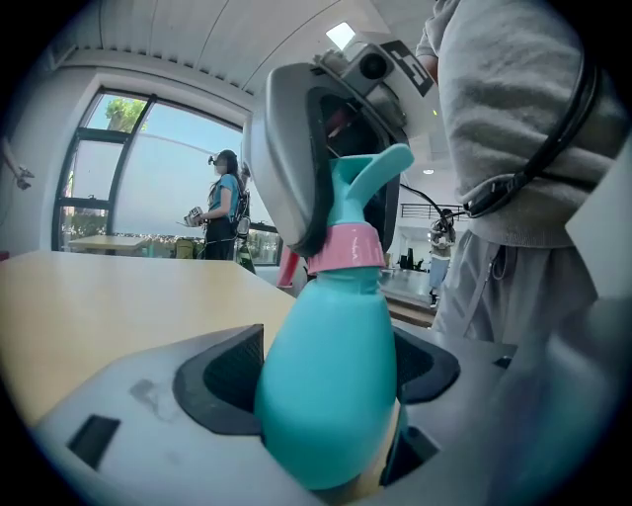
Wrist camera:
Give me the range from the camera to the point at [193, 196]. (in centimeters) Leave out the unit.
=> 162.3
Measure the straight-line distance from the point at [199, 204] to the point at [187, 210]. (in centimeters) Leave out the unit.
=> 20.3
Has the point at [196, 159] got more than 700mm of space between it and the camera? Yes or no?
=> yes
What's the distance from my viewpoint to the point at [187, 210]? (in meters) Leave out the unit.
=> 1.605
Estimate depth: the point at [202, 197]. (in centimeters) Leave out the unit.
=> 172.3
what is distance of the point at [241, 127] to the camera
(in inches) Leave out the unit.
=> 71.2
